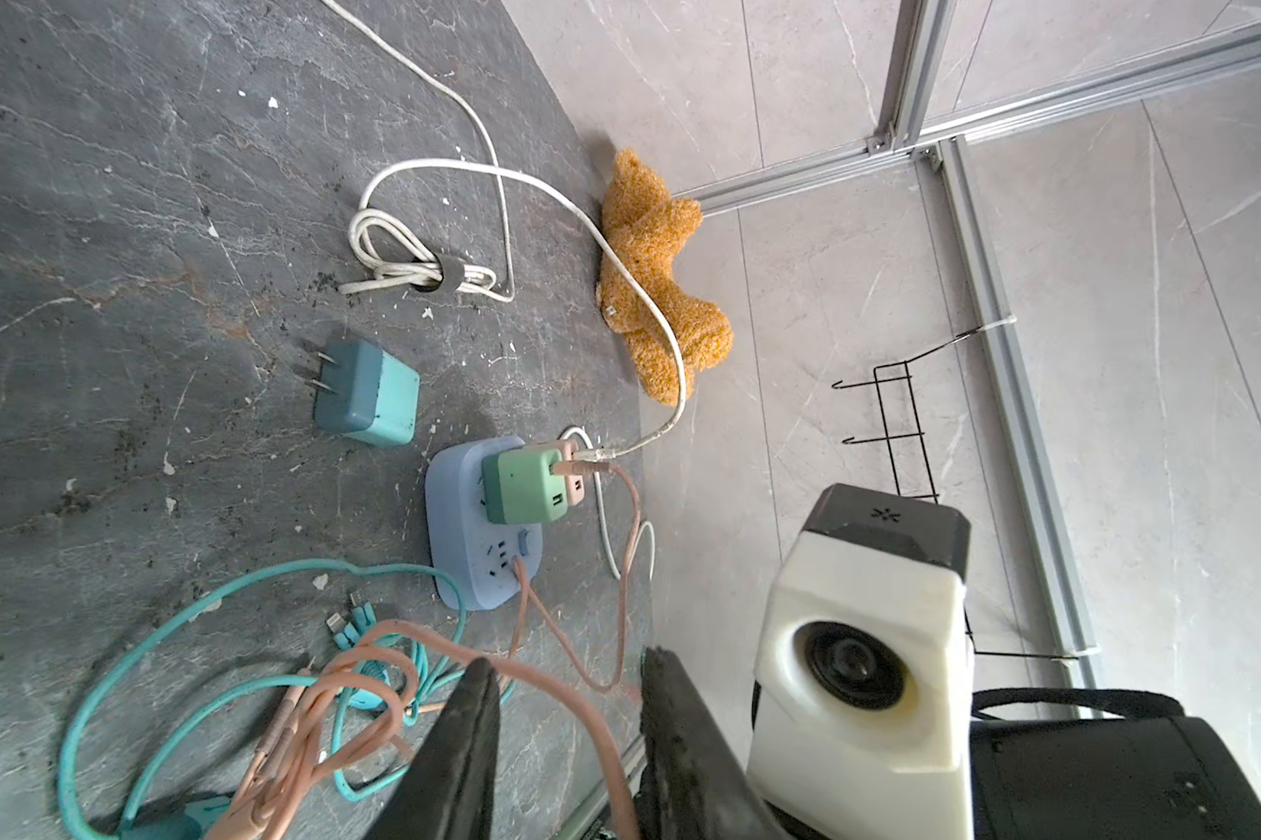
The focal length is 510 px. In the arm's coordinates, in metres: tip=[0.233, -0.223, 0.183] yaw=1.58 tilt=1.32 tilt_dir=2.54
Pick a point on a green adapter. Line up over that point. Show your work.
Green adapter: pixel (525, 493)
Going straight down, the gripper lands at: (67, 682)
Offset right in the image ≈ 0.165 m
Offset up in the image ≈ 0.091 m
Image right, in the arm's axes = (cos(yaw), sin(yaw)) = (cos(1.58), sin(1.58)) = (-0.009, 1.000)
Image up, in the arm's axes = (-sin(yaw), cos(yaw)) = (-1.000, -0.009)
Move = offset right × image right + offset up × image up = 0.165 × (-0.009, 1.000) + 0.091 × (-1.000, -0.009) = (-0.092, 0.164) m
Goal = tip + move = (0.233, -0.223) + (-0.092, 0.164) = (0.141, -0.059) m
Length of the move = √((-0.092)² + 0.164²) = 0.188 m
Lined up before moving (within 0.02 m)? 0.188 ≥ 0.02, so no
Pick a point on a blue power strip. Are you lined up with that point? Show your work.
Blue power strip: pixel (474, 547)
Going straight down, the gripper lands at: (67, 682)
Offset right in the image ≈ 0.164 m
Offset up in the image ≈ 0.064 m
Image right, in the arm's axes = (cos(yaw), sin(yaw)) = (cos(1.58), sin(1.58)) = (-0.009, 1.000)
Image up, in the arm's axes = (-sin(yaw), cos(yaw)) = (-1.000, -0.009)
Move = offset right × image right + offset up × image up = 0.164 × (-0.009, 1.000) + 0.064 × (-1.000, -0.009) = (-0.065, 0.163) m
Goal = tip + move = (0.233, -0.223) + (-0.065, 0.163) = (0.168, -0.060) m
Length of the move = √((-0.065)² + 0.163²) = 0.175 m
Lined up (within 0.02 m)? 0.175 ≥ 0.02, so no
